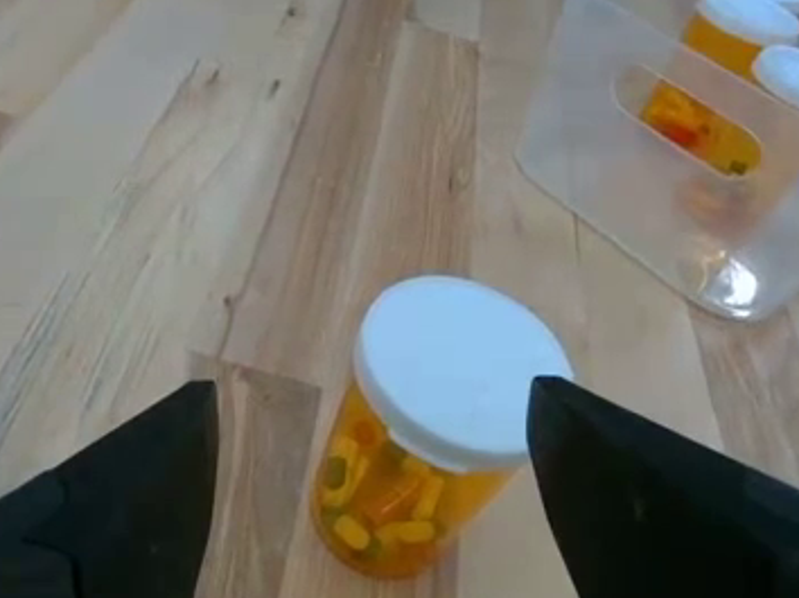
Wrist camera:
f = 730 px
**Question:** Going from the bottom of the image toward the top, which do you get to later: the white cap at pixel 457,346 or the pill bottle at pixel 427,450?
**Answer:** The white cap.

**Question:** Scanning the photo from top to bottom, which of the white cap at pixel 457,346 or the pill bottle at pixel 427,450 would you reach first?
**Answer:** The white cap.

